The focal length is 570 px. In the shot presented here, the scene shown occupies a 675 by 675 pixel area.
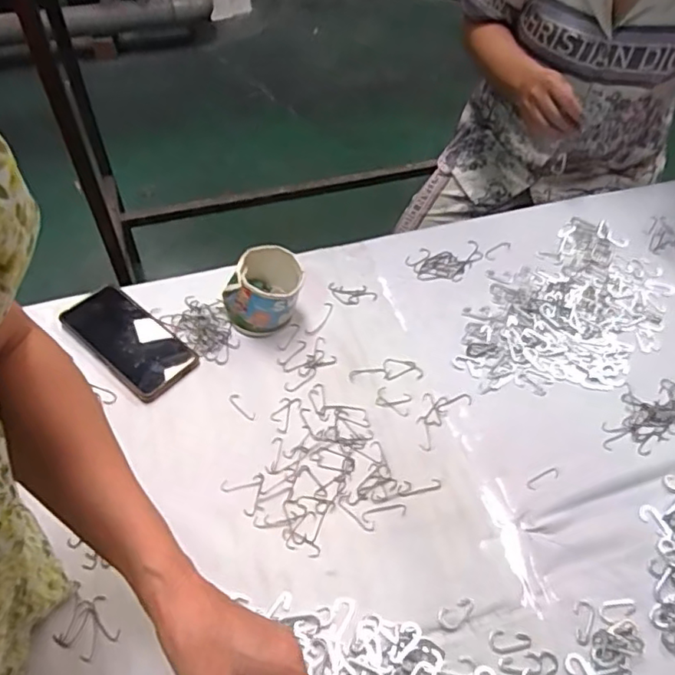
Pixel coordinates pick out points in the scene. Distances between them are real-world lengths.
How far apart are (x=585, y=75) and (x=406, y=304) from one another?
0.526m

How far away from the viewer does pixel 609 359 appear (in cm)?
70.2

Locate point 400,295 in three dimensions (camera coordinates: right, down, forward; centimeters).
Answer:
(8.3, -5.5, 74.9)

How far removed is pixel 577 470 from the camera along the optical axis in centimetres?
61.0

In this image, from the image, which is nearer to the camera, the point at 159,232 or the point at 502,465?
the point at 502,465

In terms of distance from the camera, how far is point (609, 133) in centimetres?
98.2

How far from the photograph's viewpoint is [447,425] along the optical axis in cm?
63.4

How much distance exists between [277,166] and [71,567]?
6.326 ft

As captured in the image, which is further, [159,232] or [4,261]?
[159,232]

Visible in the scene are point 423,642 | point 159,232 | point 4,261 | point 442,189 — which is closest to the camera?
point 4,261

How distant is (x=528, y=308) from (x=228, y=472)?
0.433m

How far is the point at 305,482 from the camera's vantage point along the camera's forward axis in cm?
58.5

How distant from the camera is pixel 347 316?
72.5cm

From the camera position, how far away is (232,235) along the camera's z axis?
6.624ft

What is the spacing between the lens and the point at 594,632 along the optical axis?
1.681 ft

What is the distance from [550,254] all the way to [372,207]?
1.130m

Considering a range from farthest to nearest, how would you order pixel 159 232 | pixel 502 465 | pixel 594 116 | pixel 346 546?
1. pixel 159 232
2. pixel 594 116
3. pixel 502 465
4. pixel 346 546

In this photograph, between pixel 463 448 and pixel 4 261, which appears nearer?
pixel 4 261

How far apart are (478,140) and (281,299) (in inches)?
26.04

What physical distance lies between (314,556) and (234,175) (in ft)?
6.052

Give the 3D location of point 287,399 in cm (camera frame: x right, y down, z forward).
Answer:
(-5.7, 7.0, 64.4)

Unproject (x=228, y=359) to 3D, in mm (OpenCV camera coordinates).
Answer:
(-129, 26, 671)

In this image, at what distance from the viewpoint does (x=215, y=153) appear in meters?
2.239
